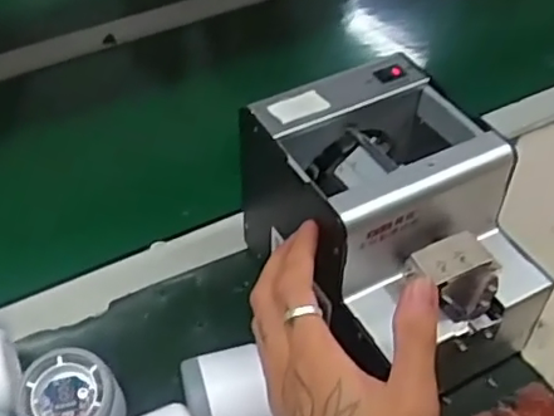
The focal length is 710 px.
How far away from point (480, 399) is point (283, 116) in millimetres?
228

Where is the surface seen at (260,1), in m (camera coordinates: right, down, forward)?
(-0.019, -0.241, 0.835)

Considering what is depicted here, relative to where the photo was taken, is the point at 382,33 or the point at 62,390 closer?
the point at 62,390

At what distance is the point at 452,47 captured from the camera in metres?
1.017

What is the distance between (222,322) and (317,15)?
508 mm

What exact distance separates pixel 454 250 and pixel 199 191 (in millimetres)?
654

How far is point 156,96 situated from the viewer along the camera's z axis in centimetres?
88.2

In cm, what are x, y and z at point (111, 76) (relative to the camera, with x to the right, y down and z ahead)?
(-19.3, -15.4, 82.6)

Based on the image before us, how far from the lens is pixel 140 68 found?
2.738 ft

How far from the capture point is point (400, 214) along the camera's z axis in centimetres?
41.0

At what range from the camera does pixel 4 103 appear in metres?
0.788

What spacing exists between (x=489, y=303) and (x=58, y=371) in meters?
0.262

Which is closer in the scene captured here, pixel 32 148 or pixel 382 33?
pixel 32 148

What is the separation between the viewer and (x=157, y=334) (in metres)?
0.501

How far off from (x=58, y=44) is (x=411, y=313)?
55.2 cm

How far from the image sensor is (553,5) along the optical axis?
1.037 metres

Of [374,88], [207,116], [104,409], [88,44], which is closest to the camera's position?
[104,409]

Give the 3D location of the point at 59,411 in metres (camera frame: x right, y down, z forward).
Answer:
(-0.127, 0.119, 0.415)

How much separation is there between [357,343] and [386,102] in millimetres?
157

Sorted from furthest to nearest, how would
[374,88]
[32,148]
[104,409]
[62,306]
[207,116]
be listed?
[207,116], [32,148], [62,306], [374,88], [104,409]

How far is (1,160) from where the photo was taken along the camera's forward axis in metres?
0.852

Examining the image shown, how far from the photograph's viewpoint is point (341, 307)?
1.406ft
